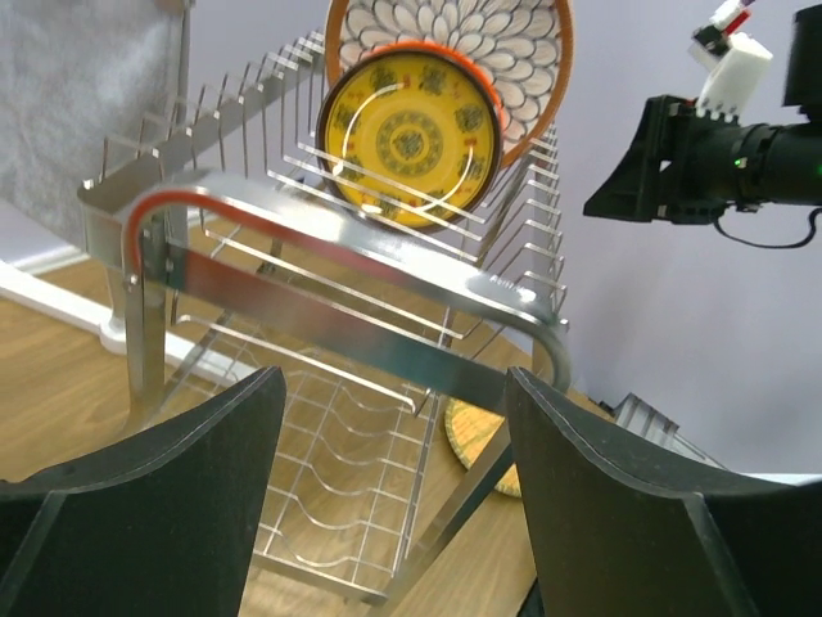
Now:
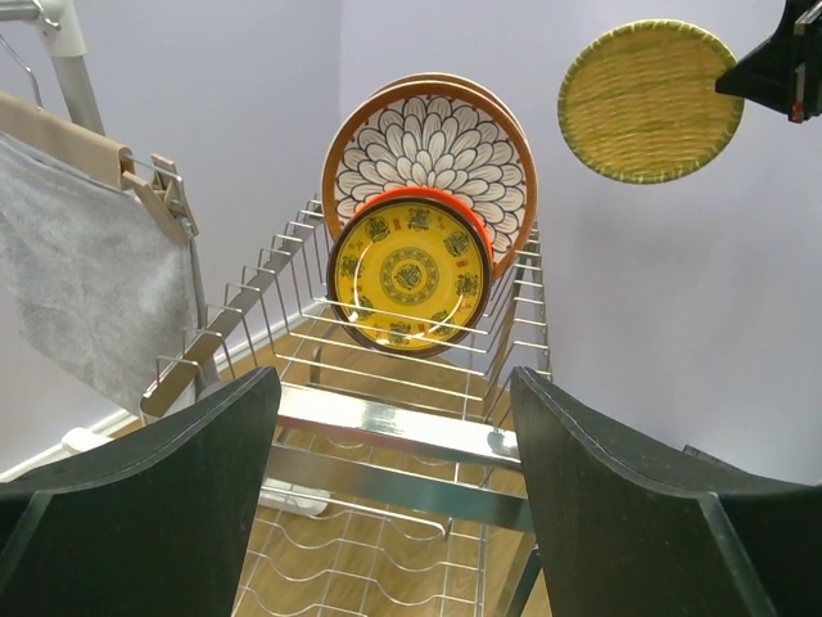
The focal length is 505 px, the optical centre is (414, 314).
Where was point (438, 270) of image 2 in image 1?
[443, 144]
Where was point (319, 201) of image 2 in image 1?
[320, 36]
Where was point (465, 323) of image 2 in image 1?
[462, 206]
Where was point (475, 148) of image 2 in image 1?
[512, 12]
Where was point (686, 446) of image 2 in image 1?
[630, 394]
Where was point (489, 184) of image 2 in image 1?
[517, 60]
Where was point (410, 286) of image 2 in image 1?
[408, 155]
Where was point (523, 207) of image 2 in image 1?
[549, 93]
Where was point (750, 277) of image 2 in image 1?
[738, 235]
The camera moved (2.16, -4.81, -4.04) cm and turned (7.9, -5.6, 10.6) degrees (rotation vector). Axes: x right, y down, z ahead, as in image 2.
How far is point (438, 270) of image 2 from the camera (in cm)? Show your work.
Same point in image 1: (443, 144)
Lens distortion: small
Corrected for the turn = (443, 144) rotated by (-7.9, 5.6, -10.6) degrees = (466, 210)
Parallax in y = 210 - 270 = -60 px
Pixels from centre = 210 - 314 = -104 px
Depth = (focal length × move down - pixels from centre × move ahead) / parallax = (505 × (-4.81) - (-104) × (-4.04)) / (-60) = (-2429.05 - 420.16) / (-60) = -2849.21 / (-60) = 47.5 cm
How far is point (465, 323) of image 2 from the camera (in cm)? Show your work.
Same point in image 1: (462, 206)
Lens distortion: small
Corrected for the turn = (462, 206) rotated by (-7.9, 5.6, -10.6) degrees = (496, 265)
Parallax in y = 265 - 323 = -58 px
Pixels from centre = 265 - 314 = -49 px
Depth = (focal length × move down - pixels from centre × move ahead) / parallax = (505 × (-4.81) - (-49) × (-4.04)) / (-58) = (-2429.05 - 197.96) / (-58) = -2627.01 / (-58) = 45.3 cm
